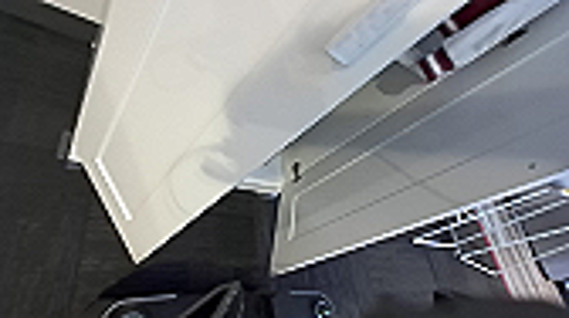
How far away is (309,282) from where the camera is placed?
126.4 cm

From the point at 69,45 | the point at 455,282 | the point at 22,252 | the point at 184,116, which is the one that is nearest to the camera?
the point at 184,116

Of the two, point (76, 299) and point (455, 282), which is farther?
point (455, 282)

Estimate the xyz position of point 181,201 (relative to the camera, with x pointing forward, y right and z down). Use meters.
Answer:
(0.619, -0.202, 0.069)

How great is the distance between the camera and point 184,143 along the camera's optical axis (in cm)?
56.0

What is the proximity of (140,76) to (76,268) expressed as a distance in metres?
0.58

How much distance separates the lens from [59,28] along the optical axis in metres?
1.07

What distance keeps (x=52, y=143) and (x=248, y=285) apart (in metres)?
0.79

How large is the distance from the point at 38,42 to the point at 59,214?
0.62 meters

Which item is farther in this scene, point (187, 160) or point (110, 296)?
point (110, 296)

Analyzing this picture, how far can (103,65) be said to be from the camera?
0.67 meters

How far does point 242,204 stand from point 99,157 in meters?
0.57

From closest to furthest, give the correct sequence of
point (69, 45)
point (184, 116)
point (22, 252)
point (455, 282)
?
1. point (184, 116)
2. point (22, 252)
3. point (69, 45)
4. point (455, 282)

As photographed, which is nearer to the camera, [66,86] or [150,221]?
[150,221]

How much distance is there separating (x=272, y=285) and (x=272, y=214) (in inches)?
11.52

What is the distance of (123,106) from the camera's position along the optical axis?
665mm

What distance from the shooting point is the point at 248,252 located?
116.3cm

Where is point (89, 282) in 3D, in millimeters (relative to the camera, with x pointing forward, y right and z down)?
(819, -516, 313)

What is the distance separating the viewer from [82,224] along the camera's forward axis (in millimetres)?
872

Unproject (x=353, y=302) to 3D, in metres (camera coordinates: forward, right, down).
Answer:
(1.353, 0.328, 0.605)

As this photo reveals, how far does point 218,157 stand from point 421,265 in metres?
1.69

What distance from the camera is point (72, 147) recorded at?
0.90 m

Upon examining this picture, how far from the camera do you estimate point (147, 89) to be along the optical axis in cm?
58.8
